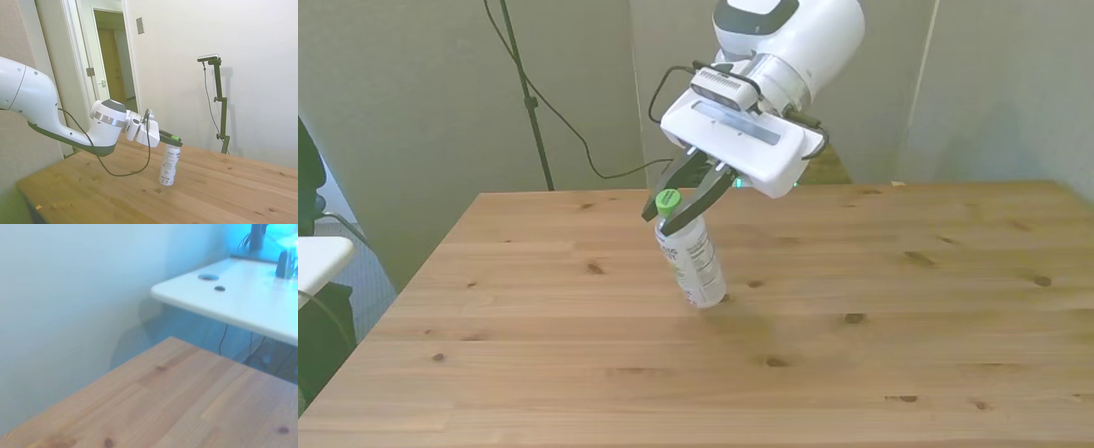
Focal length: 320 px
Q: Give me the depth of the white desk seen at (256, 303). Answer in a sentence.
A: Seen from the camera, the white desk seen at (256, 303) lies at a depth of 82.8cm.
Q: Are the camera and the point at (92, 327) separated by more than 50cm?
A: Yep
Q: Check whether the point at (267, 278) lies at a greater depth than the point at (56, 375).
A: Yep
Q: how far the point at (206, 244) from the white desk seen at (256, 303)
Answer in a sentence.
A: The vector from the point at (206, 244) to the white desk seen at (256, 303) has a length of 50.1cm.
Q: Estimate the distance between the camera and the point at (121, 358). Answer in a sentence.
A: As far as I can tell, the point at (121, 358) is 105.8cm from the camera.
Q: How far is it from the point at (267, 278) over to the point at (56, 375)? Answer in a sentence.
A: Measured in 3D, the distance from the point at (267, 278) to the point at (56, 375) is 69.7cm.
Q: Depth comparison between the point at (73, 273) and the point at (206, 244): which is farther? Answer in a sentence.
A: In terms of distance to the camera, between the point at (73, 273) and the point at (206, 244) the larger belongs to the point at (206, 244).
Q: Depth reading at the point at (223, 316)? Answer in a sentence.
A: The image puts the point at (223, 316) at a depth of 76.4cm.
